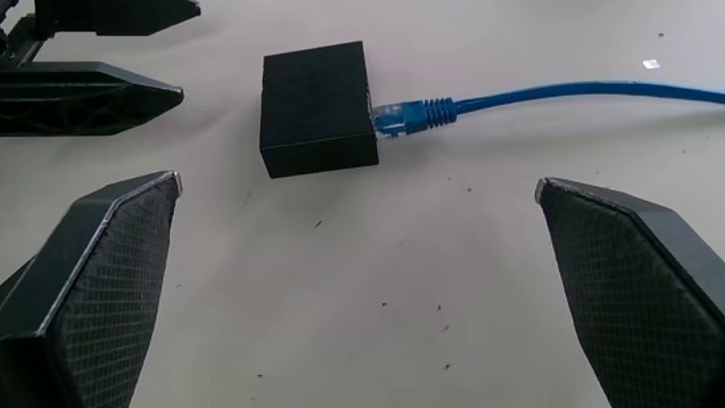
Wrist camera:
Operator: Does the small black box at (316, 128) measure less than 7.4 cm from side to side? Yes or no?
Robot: yes
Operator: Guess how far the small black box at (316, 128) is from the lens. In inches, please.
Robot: Estimated at 8 in.
